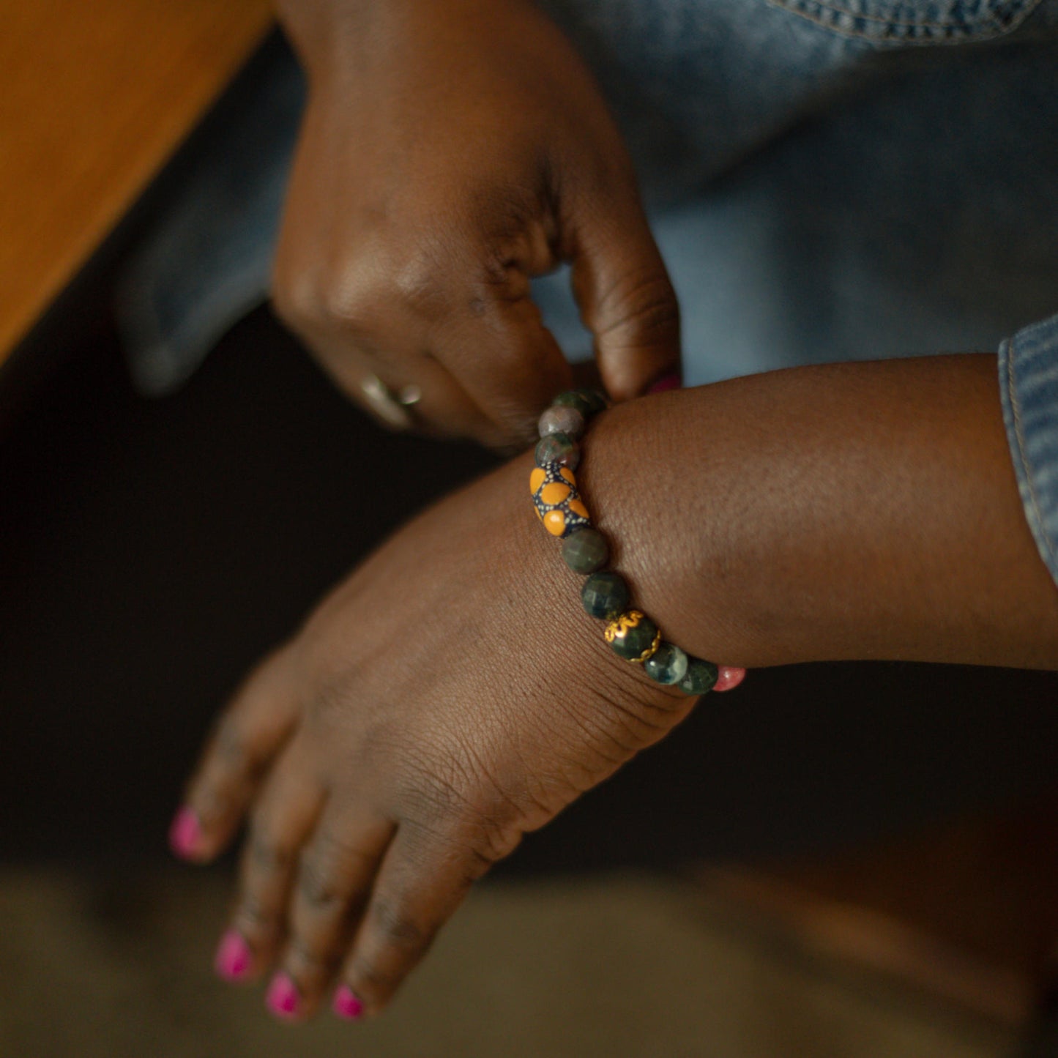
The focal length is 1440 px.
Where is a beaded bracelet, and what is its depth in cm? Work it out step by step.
Location: (597, 553)
Edges: (539, 417), (686, 692)
Size in the image = √((686 − 539)² + (692 − 417)²) = 312 px
True size ≈ 6.3 cm
Distance = focal length × true size ÷ size in the image = 1440 × 6.3 ÷ 312 = 29.1 cm
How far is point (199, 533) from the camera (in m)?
0.404
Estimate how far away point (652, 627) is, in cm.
28.8
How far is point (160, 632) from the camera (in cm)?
39.2
